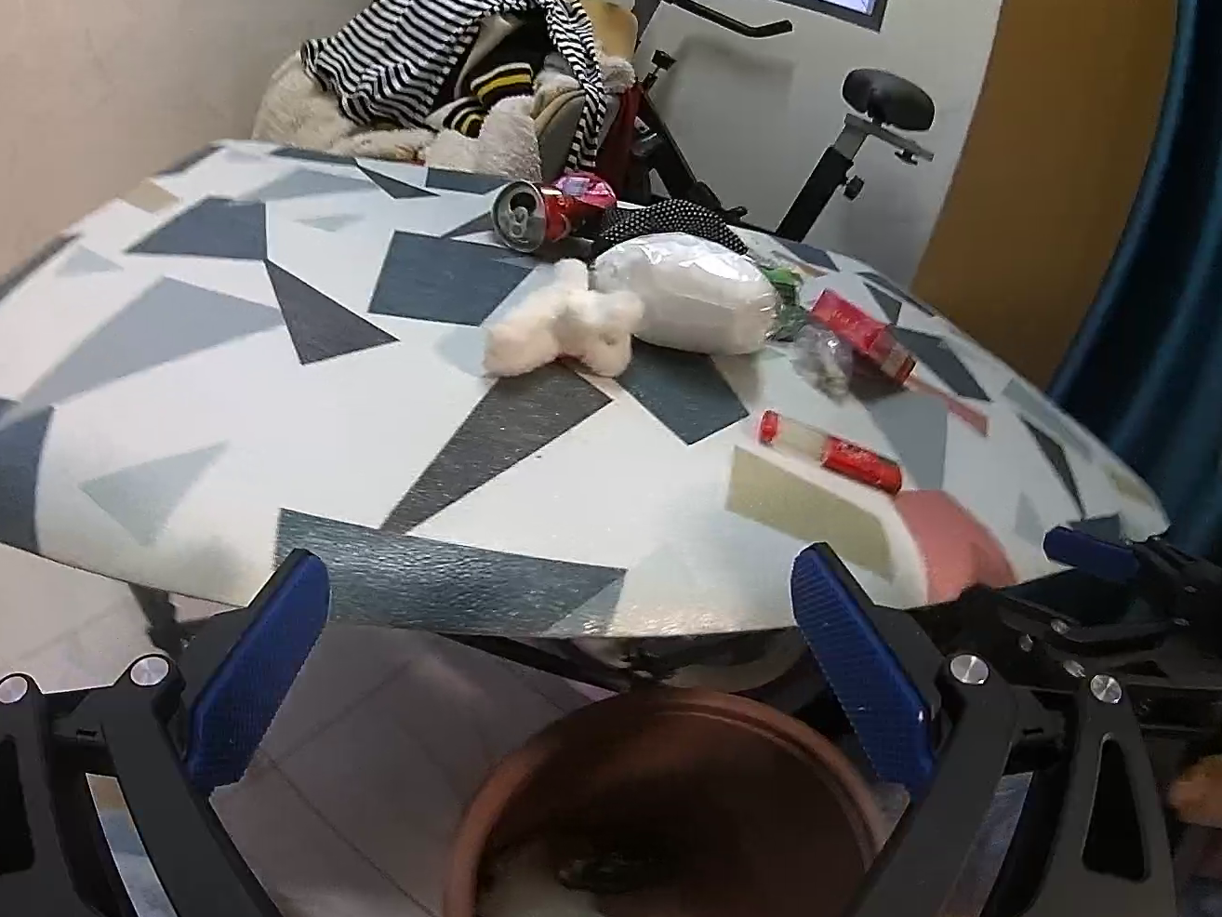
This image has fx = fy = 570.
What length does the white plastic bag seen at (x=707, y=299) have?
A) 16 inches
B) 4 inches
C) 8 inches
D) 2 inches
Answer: B
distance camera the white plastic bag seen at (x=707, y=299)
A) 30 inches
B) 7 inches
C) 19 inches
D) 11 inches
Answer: D
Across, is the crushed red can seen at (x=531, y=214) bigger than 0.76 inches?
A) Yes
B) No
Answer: A
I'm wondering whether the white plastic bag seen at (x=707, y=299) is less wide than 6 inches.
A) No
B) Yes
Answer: B
